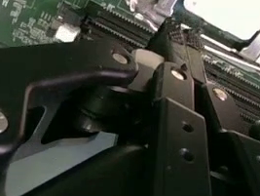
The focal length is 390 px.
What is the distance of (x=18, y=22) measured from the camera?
19.9cm

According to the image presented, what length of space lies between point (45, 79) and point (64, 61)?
10 mm

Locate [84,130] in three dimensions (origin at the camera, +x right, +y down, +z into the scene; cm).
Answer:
(-1.3, 0.9, 10.9)

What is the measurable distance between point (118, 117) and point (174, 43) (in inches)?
1.73

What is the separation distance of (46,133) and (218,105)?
55 millimetres

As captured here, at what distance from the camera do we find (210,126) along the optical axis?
0.110 metres

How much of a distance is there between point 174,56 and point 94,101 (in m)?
0.040

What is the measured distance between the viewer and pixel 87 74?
3.86 inches

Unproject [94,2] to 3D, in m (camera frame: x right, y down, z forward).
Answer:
(-0.017, -0.047, 0.187)

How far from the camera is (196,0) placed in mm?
173

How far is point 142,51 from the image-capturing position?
0.131m

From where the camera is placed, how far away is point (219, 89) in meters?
0.129

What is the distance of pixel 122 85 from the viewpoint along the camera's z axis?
0.111m

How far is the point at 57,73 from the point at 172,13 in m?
0.101

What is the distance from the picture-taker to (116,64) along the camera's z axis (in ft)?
0.360

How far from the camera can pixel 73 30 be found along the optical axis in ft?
0.593

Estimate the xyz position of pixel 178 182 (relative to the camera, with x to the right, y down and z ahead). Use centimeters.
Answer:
(0.9, 1.6, 7.4)
